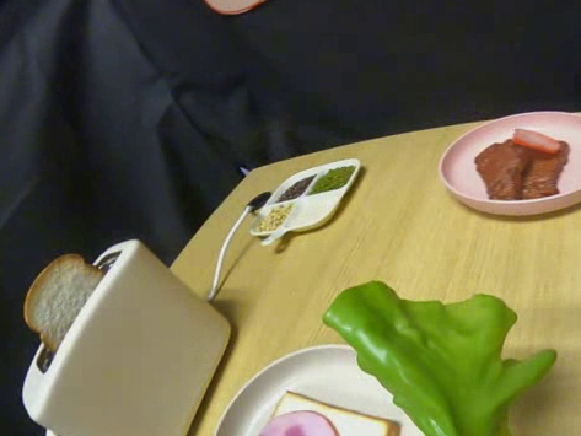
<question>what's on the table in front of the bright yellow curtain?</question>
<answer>the cloth behind the table is black, not yellow</answer>
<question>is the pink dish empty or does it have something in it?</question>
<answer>it has food in it</answer>
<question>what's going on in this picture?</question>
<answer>a wooden table against a dark cloth backdrop holds a toaster with bread in it, a plate with a sandwich being put together, a green leaf, a divided dish and a pink dish of brown food.</answer>
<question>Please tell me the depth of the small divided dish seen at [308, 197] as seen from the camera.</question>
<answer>The distance between the camera and the small divided dish seen at [308, 197] comes out to 57.4cm.</answer>
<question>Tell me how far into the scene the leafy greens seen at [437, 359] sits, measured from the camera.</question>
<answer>The depth of the leafy greens seen at [437, 359] is 12.6cm.</answer>
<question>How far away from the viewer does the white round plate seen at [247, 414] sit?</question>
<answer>Along the camera's viewing axis, the white round plate seen at [247, 414] is 30.1cm out.</answer>
